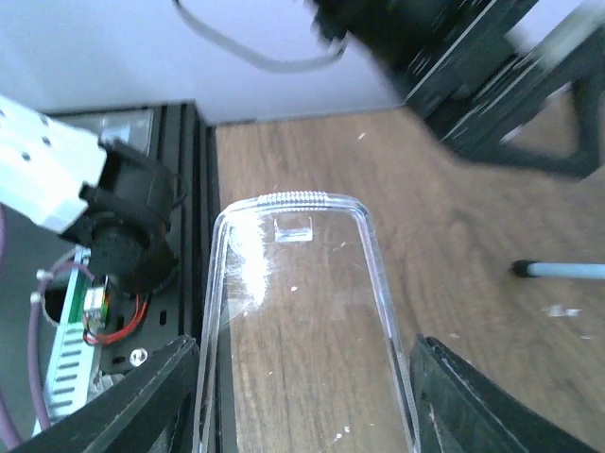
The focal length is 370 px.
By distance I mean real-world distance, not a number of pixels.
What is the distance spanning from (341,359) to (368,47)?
27.0 centimetres

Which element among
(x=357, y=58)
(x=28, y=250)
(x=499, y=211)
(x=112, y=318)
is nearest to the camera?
(x=112, y=318)

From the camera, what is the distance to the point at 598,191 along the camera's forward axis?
47.4cm

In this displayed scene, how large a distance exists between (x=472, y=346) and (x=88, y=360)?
36.2 cm

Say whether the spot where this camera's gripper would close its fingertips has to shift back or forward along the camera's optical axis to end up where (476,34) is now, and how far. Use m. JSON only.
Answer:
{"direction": "forward", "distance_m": 0.040}

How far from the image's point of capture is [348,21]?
0.163 metres

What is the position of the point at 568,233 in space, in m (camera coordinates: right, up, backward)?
(0.318, -0.009, -0.433)

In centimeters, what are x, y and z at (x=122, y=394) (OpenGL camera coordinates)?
(-3.0, -2.9, -6.2)

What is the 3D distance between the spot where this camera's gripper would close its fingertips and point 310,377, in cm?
26.0

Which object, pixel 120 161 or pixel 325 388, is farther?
pixel 325 388

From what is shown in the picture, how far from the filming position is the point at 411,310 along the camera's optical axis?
0.373m

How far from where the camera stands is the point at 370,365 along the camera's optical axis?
34.1 centimetres

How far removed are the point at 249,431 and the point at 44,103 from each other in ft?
1.807

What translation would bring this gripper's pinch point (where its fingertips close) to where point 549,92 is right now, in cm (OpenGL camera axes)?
(9.3, 8.5, -4.3)

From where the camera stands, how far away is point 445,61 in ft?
0.462

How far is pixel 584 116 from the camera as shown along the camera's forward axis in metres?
0.155

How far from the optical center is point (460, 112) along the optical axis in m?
0.150

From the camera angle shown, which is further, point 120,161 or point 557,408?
point 557,408

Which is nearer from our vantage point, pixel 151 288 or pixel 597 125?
pixel 597 125

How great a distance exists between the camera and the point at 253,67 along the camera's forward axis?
549 millimetres

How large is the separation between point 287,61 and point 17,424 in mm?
528

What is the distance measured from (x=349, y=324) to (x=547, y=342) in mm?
193

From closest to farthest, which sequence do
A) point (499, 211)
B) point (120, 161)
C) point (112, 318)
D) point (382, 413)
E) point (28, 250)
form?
point (120, 161) < point (382, 413) < point (112, 318) < point (28, 250) < point (499, 211)

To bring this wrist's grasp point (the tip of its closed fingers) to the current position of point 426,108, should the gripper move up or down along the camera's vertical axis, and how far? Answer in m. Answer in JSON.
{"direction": "up", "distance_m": 0.083}

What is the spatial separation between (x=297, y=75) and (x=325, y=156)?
15.6 cm

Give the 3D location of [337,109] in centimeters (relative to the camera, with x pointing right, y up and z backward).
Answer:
(6.4, 20.0, -63.2)

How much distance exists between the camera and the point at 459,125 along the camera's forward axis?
0.480 feet
